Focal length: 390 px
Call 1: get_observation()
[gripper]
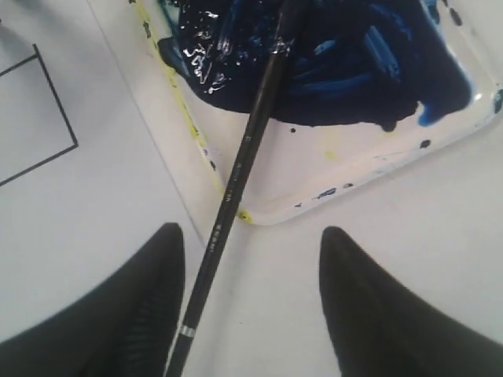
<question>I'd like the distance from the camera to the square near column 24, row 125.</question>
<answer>12.0 inches</answer>
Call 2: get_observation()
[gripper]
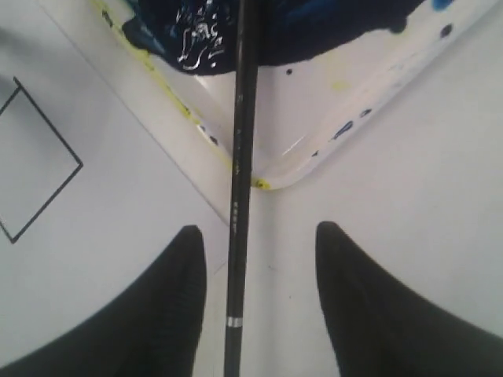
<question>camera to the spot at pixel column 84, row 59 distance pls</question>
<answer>11.6 inches</answer>
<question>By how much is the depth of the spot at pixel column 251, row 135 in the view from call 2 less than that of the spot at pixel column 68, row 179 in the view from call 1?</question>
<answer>1.7 inches</answer>
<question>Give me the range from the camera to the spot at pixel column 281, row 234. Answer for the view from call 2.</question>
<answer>9.6 inches</answer>
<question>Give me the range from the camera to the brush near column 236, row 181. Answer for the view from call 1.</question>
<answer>10.5 inches</answer>
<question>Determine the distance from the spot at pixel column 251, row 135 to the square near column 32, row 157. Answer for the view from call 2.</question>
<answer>6.9 inches</answer>
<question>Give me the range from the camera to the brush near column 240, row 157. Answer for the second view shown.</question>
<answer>9.6 inches</answer>
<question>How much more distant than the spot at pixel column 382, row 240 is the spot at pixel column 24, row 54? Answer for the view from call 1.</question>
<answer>2.6 inches</answer>
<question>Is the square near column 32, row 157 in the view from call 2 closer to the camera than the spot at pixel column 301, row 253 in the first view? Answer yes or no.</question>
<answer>no</answer>
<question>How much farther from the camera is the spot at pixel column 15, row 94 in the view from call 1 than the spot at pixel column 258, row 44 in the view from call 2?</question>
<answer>2.4 inches</answer>
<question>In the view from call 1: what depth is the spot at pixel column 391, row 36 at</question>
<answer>10.7 inches</answer>
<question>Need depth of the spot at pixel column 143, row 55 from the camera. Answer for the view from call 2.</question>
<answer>11.0 inches</answer>
